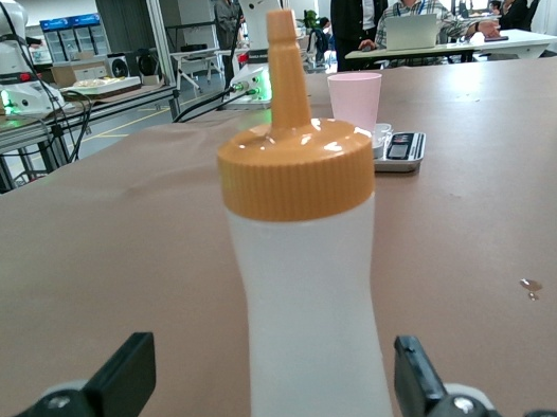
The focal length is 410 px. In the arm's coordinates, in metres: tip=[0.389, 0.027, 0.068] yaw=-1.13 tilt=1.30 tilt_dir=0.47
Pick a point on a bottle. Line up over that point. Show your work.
Bottle: pixel (303, 288)
Where the gripper would land: (278, 343)
Gap right in the picture ≈ 0.014 m
Gap up in the picture ≈ -0.019 m, after correcting for the viewing angle (in raw pixels, the point is above the landing spot)
Picture right, in the arm's axes = (cos(yaw), sin(yaw)) = (cos(-1.13), sin(-1.13)) = (0.427, -0.904)
Picture up, in the arm's axes = (-sin(yaw), cos(yaw)) = (0.904, 0.427)
Move = gap right × picture right + gap up × picture up = 0.014 × (0.427, -0.904) + (-0.019) × (0.904, 0.427) = (-0.011, -0.021) m
Target = tip + move = (0.389, 0.027) + (-0.011, -0.021) = (0.378, 0.006) m
Distance to move = √((-0.011)² + (-0.021)²) = 0.024 m
Lined up to begin with (within 0.02 m)? 0.024 ≥ 0.02, so no
